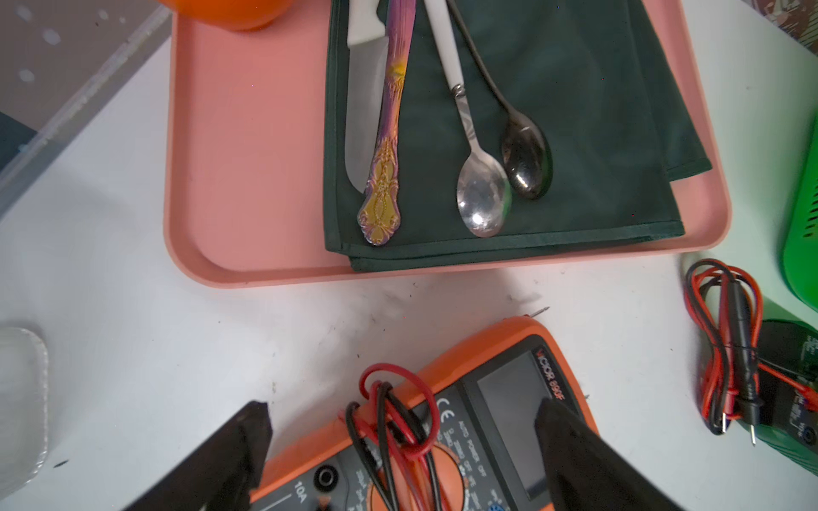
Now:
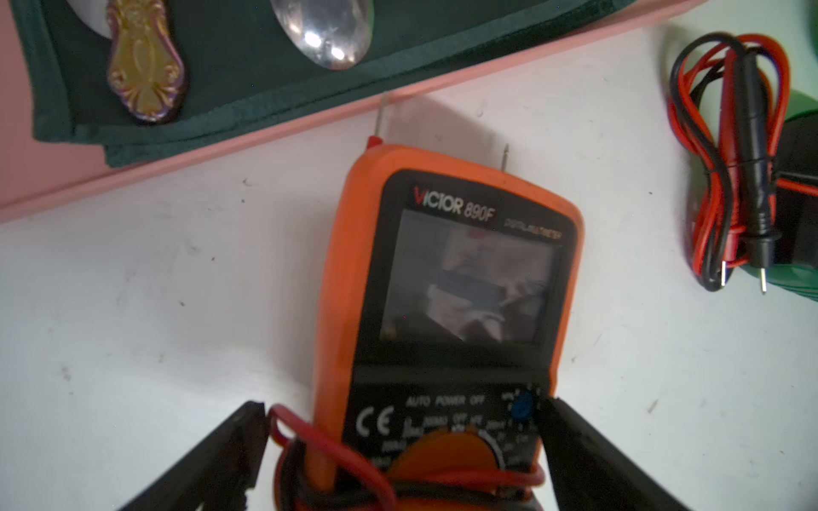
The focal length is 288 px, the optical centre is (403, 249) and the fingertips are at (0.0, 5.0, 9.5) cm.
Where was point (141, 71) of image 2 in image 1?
[377, 216]
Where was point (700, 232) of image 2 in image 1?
[706, 387]
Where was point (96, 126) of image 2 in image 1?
[350, 244]
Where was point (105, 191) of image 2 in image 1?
[341, 280]
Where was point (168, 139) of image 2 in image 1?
[382, 257]
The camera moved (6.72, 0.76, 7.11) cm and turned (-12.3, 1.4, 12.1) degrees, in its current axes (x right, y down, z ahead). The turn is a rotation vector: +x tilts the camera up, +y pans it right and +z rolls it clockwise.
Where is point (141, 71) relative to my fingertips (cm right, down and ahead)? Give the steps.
Same point in image 1: (377, 216)
Lens distortion: small
Corrected for the turn = (377, 216) rotated by (12.3, -1.4, -12.1) degrees = (355, 158)
Parallax in x = 355 - 141 = 214 px
Pixels from centre = 355 - 403 = -48 px
Depth = (focal length * move right - pixels from centre * move ahead) / parallax = (288 * 6.72 - (-48) * 7.11) / 214 = (1935.36 - (-341.28)) / 214 = 2276.64 / 214 = 10.6 cm
Right of the camera ~ -9.7 cm
Down from the camera ~ -6.1 cm
Offset = (right, down, depth) - fingertips = (-9.7, -6.1, 10.6) - (0.0, 5.0, 9.5) = (-9.7, -11.1, 1.1) cm
Is that point where the fingertips would close? no
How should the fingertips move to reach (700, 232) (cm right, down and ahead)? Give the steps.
Same point in image 1: (706, 387)
Lens distortion: small, but non-square pixels can throw off triangulation
Depth ~ 13.6 cm
Right of the camera = (x - centre x) * depth / focal length = (700 - 403) * 13.6 / 288 = 14.0 cm
Down from the camera = (y - centre y) * depth / focal length = (232 - 249) * 13.6 / 288 = -0.8 cm
Offset = (right, down, depth) - fingertips = (14.0, -0.8, 13.6) - (0.0, 5.0, 9.5) = (14.0, -5.8, 4.1) cm
Is that point where the fingertips would close? no
